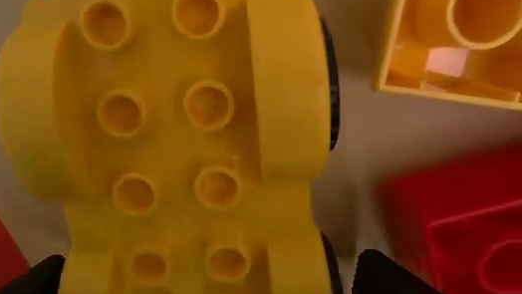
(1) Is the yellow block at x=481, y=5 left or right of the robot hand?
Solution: right
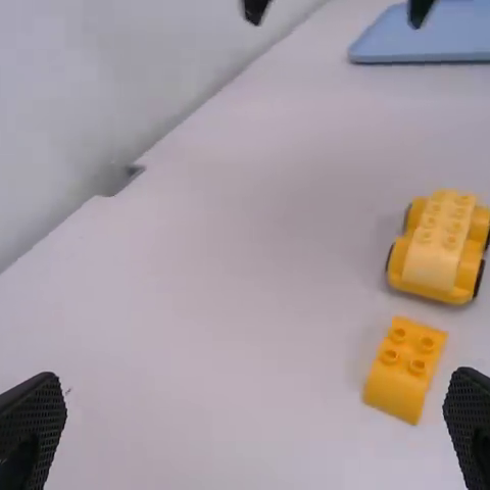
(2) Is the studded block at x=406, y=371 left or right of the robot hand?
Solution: right
